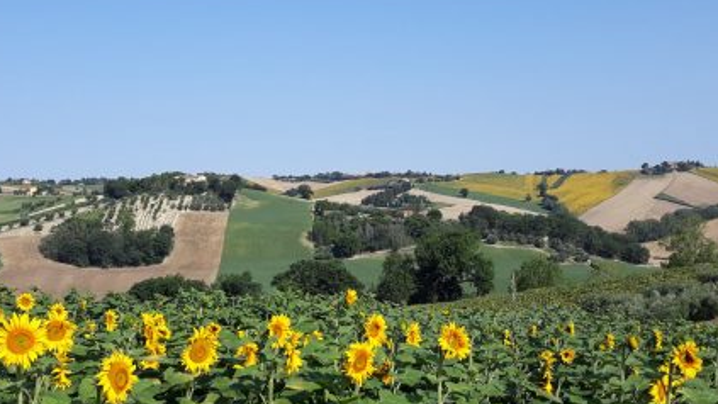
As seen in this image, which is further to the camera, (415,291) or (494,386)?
(415,291)

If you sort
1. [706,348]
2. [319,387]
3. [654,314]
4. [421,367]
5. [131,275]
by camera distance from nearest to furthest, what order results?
[319,387] < [421,367] < [706,348] < [654,314] < [131,275]

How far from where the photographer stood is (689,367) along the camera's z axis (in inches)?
219

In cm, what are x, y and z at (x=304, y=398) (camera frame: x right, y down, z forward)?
(-42, 153, 545)

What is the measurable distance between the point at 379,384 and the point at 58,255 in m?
78.1

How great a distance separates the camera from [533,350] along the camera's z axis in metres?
9.14

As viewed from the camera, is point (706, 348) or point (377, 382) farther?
point (706, 348)

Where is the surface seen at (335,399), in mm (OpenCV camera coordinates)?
(-177, 1459, 5161)

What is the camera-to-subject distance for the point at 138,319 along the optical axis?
9098 mm

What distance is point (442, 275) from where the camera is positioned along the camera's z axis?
77.7 meters

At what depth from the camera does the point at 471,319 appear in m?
14.3

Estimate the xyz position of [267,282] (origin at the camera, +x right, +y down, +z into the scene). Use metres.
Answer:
(-9.60, 8.45, 73.27)

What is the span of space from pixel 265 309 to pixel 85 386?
321 inches

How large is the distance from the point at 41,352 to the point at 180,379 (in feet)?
4.18

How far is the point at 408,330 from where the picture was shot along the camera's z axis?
791 cm

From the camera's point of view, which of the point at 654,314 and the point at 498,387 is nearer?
the point at 498,387

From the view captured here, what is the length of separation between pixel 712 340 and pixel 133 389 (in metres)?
9.15

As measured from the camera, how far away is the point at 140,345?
7.07 meters

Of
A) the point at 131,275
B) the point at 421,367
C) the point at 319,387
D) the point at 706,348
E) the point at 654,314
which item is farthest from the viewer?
the point at 131,275

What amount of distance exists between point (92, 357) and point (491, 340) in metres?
5.45

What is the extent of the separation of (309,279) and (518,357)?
60.9 m

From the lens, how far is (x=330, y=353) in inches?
231

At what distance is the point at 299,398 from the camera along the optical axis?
17.7 ft
